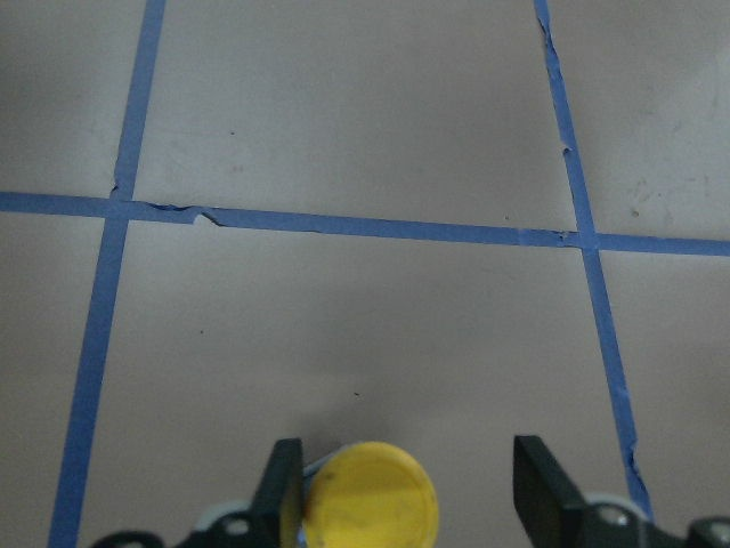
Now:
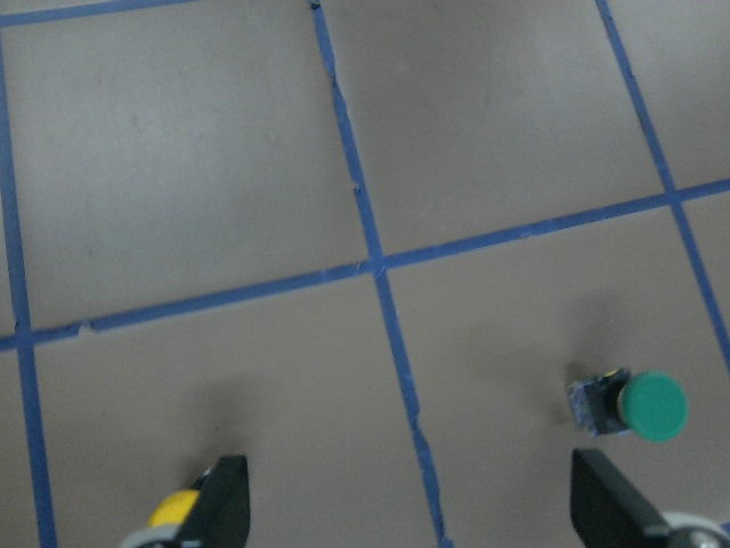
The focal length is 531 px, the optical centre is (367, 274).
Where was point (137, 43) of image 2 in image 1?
out of view
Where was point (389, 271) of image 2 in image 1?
[601, 252]
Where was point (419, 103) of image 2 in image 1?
[640, 85]
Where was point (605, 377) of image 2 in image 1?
out of view
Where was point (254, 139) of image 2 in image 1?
[453, 69]
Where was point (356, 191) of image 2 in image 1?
[566, 152]
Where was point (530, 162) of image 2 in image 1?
out of view
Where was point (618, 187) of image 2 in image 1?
out of view
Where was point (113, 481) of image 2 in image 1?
[191, 433]
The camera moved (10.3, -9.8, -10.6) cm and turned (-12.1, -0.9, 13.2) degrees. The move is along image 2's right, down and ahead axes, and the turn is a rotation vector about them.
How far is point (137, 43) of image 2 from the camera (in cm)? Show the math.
Same point in image 1: out of view, so can't triangulate
Depth by eye ≈ 40.2 cm
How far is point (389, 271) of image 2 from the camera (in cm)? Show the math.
Same point in image 1: (601, 252)
Lens distortion: small
Corrected for the turn = (601, 252) rotated by (12.1, 0.9, -13.2) degrees = (596, 80)
Disparity in x = 596 - 389 = 207 px
Pixels from centre = 596 - 367 = 229 px
Depth = (focal length · move right - pixels from centre · move ahead) / disparity = (531 · 10.3 - 229 · (-10.6)) / 207 = (5469.3 - (-2427.4)) / 207 = 7896.7 / 207 = 38.1 cm
